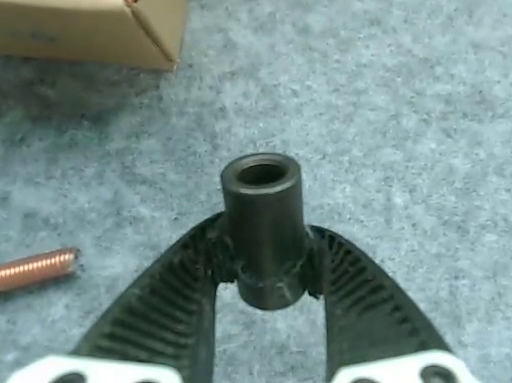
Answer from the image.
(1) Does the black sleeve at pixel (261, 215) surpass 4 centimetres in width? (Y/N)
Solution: N
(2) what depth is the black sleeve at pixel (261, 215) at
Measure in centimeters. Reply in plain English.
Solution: The black sleeve at pixel (261, 215) sits about 10.1 centimetres away.
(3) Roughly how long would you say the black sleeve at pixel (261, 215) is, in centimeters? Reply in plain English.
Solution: It comes to about 3.8 centimetres.
